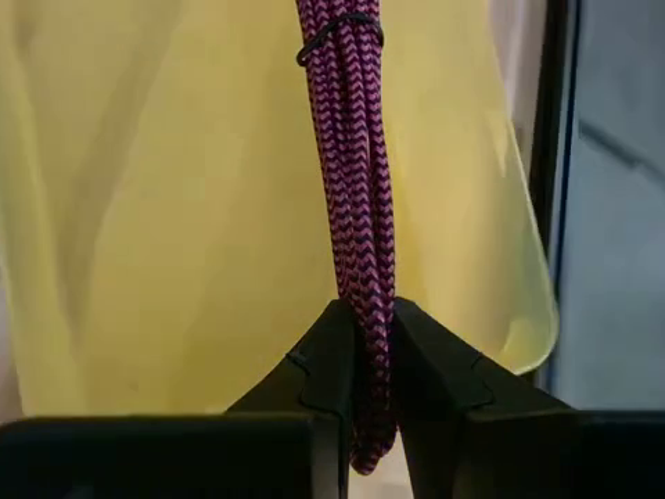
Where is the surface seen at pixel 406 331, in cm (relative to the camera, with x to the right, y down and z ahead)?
(1.4, 1.5, 8.5)

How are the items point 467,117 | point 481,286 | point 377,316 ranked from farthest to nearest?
point 467,117
point 481,286
point 377,316

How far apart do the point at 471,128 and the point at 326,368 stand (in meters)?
0.24

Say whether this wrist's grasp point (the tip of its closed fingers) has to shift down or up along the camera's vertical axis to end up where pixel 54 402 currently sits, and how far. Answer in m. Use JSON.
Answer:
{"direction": "down", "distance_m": 0.037}

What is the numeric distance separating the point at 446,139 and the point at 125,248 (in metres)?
0.18

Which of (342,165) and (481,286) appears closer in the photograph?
(342,165)

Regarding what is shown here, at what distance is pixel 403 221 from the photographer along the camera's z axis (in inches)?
9.62

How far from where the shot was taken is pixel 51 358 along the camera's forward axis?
6.34 inches

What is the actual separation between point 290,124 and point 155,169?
0.07 meters

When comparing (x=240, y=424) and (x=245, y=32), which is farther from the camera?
(x=245, y=32)

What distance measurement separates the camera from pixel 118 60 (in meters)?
0.18

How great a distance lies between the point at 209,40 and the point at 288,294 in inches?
4.76

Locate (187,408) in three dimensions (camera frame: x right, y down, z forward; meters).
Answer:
(-0.057, 0.063, 0.179)

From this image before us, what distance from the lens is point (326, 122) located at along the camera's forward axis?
0.334 ft

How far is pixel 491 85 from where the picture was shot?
0.29 metres

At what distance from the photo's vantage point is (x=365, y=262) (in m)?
0.10

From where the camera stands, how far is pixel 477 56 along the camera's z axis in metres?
0.29

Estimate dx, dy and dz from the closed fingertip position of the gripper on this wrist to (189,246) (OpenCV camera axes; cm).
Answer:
(-7.1, -1.9, 8.0)

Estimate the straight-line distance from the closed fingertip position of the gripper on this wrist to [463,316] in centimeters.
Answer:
14.6

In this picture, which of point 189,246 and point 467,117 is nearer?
point 189,246

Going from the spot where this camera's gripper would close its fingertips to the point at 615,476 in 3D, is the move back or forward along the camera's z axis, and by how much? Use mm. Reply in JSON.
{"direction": "back", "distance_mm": 73}

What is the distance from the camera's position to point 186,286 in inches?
7.32

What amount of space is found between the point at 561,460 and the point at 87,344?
17.0 cm

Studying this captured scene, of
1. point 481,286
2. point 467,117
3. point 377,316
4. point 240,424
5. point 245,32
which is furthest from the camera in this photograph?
point 467,117

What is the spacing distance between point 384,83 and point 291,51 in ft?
0.18

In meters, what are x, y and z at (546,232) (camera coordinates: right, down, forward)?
(0.134, -0.011, 0.280)

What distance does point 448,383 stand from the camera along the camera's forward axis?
0.07 meters
